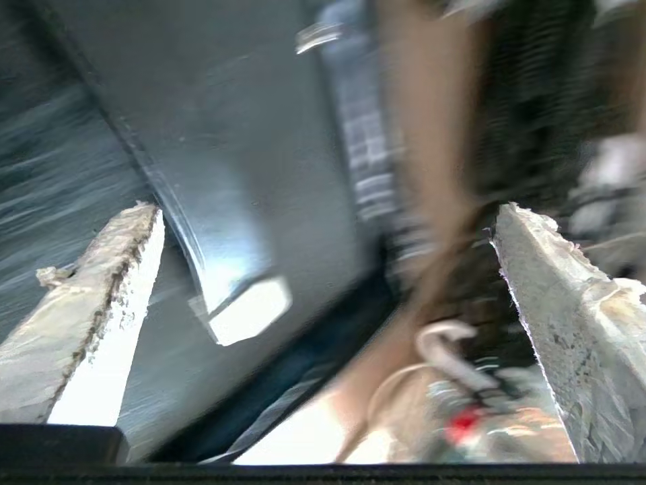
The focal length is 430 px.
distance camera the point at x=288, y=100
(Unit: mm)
Approx. 320 mm
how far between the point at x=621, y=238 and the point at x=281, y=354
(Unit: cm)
Approx. 72.6 cm
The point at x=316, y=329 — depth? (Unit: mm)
Approx. 452 mm
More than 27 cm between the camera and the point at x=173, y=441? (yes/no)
Yes
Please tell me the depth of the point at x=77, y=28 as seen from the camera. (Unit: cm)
Approx. 21.3 cm
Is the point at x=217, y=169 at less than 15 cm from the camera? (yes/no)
No
